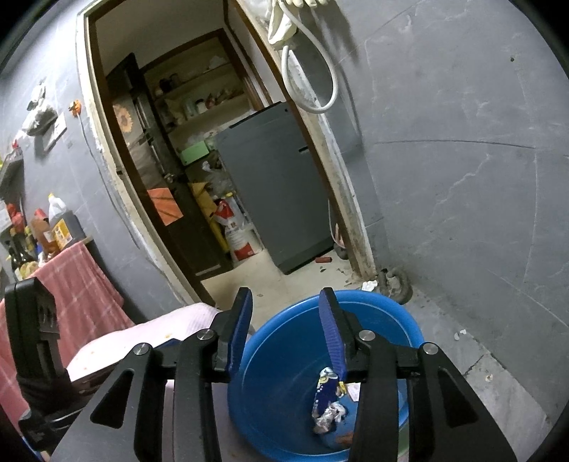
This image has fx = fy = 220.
Q: Point (103,210) — depth?
A: ~0.601m
Q: Point (202,106) — depth?
A: ~1.619m
Q: Point (149,175) — depth?
A: ~1.331m
